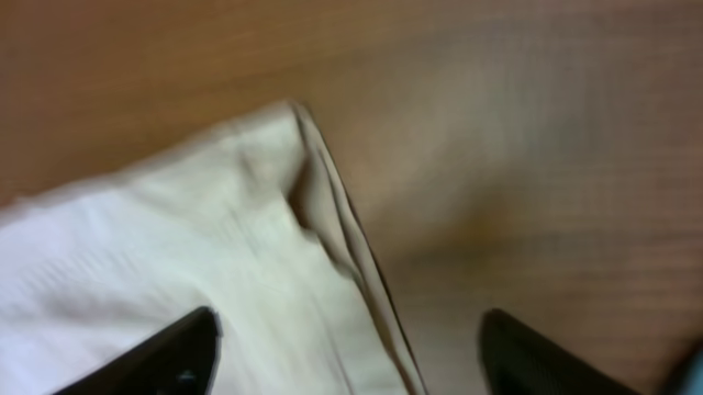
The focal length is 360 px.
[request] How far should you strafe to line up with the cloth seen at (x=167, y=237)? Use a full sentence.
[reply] For the fingers to line up with the cloth seen at (x=167, y=237), the hand should shift 11.6 centimetres left.
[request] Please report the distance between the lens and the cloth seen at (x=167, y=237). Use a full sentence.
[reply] The cloth seen at (x=167, y=237) lies at roughly 22.6 centimetres from the camera.
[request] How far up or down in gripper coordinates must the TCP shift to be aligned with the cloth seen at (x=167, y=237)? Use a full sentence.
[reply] For the arm to point straight at the cloth seen at (x=167, y=237), its up/down shift in gripper coordinates is 4.7 centimetres down.
